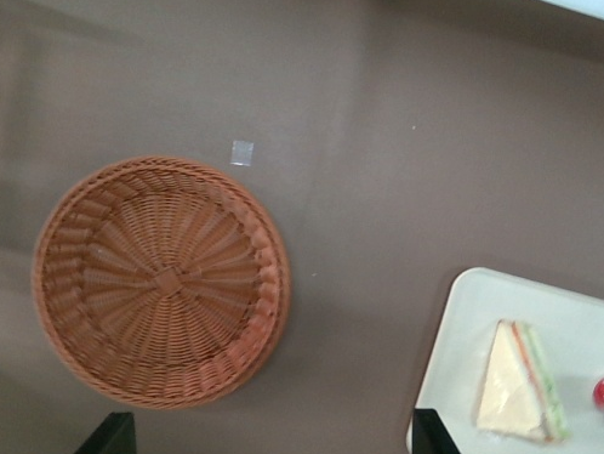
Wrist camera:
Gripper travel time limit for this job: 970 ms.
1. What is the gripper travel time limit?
970 ms.
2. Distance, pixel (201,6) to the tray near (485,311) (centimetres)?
52.3cm
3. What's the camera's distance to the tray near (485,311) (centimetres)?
60.3cm
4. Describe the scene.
A round, reddish-brown woven basket sits on a plain grey-brown surface, seen from above. At the lower right is a white tray holding a wedge-shaped sandwich and part of a red object. Two dark gripper tips show at the bottom edge.
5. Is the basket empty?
Yes, it's empty.
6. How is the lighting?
Rather dim, with soft shadows.
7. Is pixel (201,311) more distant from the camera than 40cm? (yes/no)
yes
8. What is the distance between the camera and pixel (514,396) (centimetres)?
60.7cm
